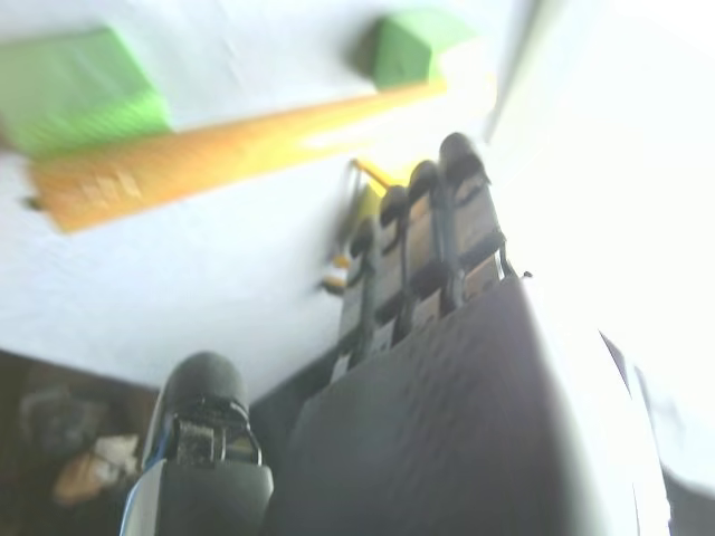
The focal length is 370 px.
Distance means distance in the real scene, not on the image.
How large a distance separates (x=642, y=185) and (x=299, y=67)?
45.9 cm

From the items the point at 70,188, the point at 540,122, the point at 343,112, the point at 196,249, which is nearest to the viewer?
the point at 70,188

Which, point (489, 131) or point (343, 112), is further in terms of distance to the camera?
point (489, 131)

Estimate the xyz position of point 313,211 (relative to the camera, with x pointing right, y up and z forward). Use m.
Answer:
(-0.080, 0.086, 0.427)

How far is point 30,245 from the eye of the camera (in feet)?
0.800

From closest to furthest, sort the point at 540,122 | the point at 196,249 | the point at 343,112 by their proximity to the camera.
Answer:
the point at 343,112, the point at 196,249, the point at 540,122

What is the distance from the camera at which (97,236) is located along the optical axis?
273mm

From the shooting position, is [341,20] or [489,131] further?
[489,131]

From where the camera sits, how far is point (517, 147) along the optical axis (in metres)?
0.570

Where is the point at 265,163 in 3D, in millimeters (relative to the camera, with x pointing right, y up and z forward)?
(-62, 65, 196)

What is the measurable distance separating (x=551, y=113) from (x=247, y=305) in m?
0.486

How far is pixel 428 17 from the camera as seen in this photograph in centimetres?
28.3

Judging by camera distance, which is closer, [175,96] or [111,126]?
[111,126]

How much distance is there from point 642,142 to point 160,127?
20.51 inches

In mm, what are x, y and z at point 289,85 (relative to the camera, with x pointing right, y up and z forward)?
(-70, 152, 280)

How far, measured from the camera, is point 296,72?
0.275 meters

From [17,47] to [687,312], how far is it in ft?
2.494

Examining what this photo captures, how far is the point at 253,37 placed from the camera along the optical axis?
0.236 m

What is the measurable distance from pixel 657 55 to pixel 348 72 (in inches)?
13.47

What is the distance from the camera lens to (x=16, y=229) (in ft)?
0.757

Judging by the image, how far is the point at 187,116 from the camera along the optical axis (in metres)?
0.245

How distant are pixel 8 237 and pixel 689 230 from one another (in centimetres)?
69.5

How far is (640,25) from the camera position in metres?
0.379
